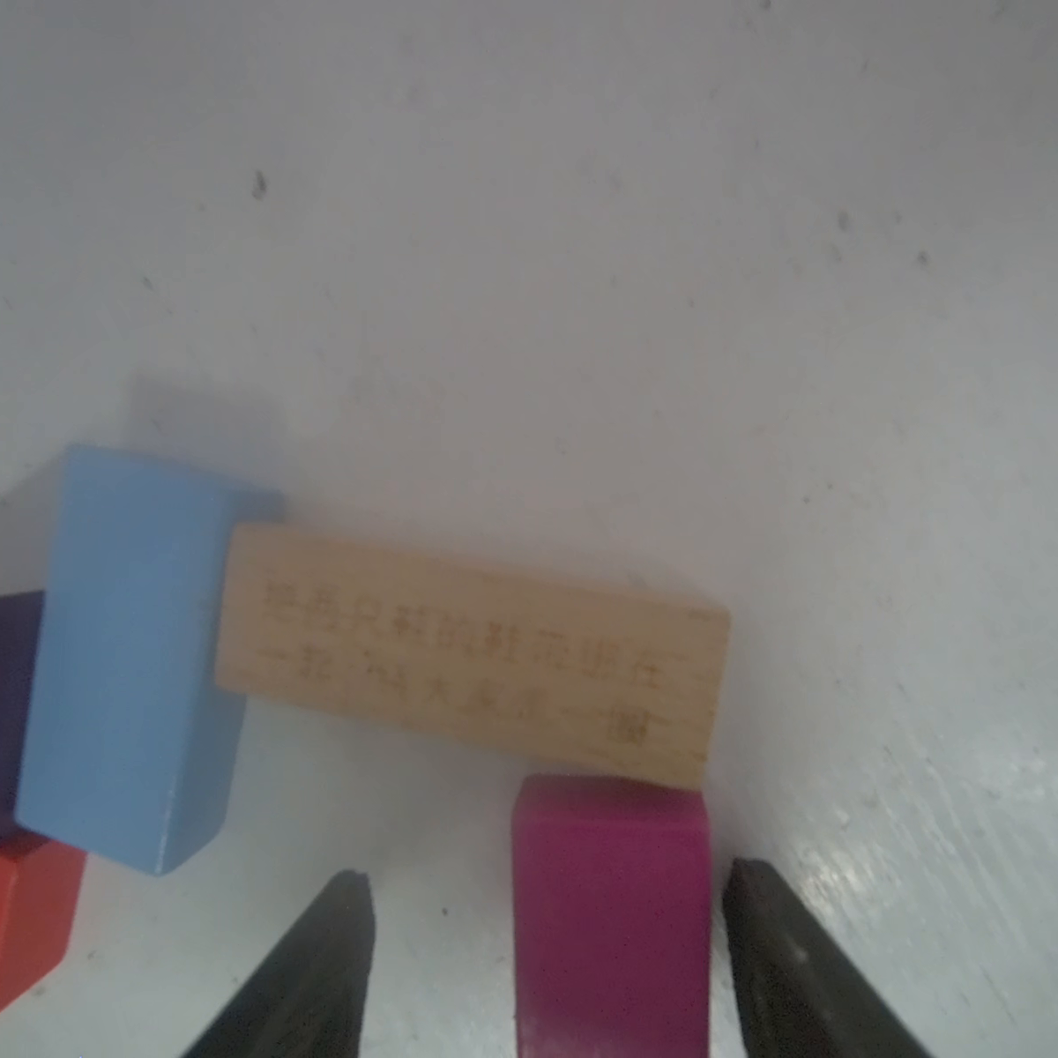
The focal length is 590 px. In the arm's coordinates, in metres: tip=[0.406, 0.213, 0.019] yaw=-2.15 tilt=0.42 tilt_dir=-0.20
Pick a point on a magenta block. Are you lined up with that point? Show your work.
Magenta block: at (611, 907)
Spot straight below the gripper: (508, 881)
Gap right in the image ~ 0.015 m
Gap up in the image ~ 0.008 m (measured in the arm's xy plane; from this camera angle, the point appears below the landing spot)
Image right, in the arm's axes = (cos(yaw), sin(yaw)) = (cos(-2.15), sin(-2.15)) = (-0.547, -0.837)
Image up, in the arm's axes = (-sin(yaw), cos(yaw)) = (0.837, -0.547)
Move = gap right * image right + gap up * image up = 0.015 * (-0.547, -0.837) + 0.008 * (0.837, -0.547) = (-0.002, -0.017) m
New position = tip + move = (0.406, 0.213) + (-0.002, -0.017) = (0.404, 0.196) m
Length of the move = sqrt((-0.002)**2 + (-0.017)**2) = 0.017 m
Lined up (within 0.02 m)? 0.017 < 0.02, so yes
